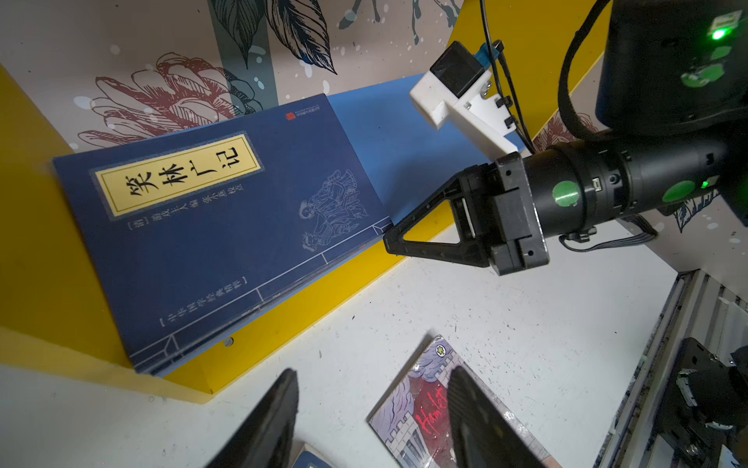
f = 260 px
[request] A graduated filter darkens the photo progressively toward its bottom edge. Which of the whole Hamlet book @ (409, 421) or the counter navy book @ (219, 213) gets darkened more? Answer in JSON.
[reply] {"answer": "the whole Hamlet book"}
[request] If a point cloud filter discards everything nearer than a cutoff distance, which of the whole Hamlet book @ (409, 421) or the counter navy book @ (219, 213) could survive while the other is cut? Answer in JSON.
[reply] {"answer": "the whole Hamlet book"}
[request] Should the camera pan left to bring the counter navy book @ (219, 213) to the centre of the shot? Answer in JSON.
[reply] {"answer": "yes"}
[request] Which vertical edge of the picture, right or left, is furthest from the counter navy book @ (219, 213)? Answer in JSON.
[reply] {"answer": "right"}
